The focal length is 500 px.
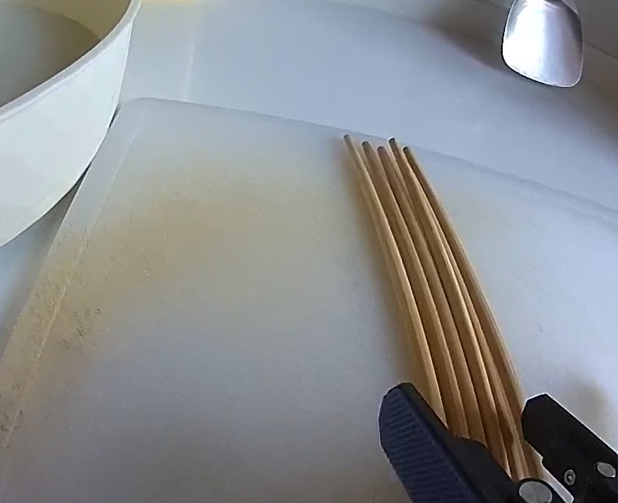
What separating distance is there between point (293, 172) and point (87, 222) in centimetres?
10.3

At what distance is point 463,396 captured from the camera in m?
0.18

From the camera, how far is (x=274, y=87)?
0.31m

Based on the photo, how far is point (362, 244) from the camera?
0.23 m

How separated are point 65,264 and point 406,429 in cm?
14.3

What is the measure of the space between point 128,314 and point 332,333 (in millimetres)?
77

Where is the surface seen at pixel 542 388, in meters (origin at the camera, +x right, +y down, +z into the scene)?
(0.106, 0.058, 0.198)

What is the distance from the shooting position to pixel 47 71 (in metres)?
0.24

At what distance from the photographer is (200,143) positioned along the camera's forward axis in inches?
9.60

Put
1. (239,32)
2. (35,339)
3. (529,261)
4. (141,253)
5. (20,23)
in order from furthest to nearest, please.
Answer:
(239,32), (20,23), (529,261), (141,253), (35,339)

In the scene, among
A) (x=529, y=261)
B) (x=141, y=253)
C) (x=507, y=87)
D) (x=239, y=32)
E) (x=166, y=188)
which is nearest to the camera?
(x=141, y=253)

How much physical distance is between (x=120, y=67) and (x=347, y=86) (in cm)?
17.6

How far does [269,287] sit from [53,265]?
3.41 inches

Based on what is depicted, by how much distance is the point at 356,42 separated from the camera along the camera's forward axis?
388 mm

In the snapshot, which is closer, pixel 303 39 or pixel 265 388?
pixel 265 388

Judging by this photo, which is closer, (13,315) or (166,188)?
(13,315)

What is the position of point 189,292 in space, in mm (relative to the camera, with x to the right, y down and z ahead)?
(-45, 16, 186)

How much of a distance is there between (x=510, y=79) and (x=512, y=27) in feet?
0.16

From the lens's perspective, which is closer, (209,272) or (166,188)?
(209,272)

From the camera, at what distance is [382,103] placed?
326 mm

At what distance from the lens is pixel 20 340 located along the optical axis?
15.3 cm

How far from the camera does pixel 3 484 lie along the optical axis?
121 millimetres

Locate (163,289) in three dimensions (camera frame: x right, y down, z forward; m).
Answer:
(-0.055, 0.015, 0.183)
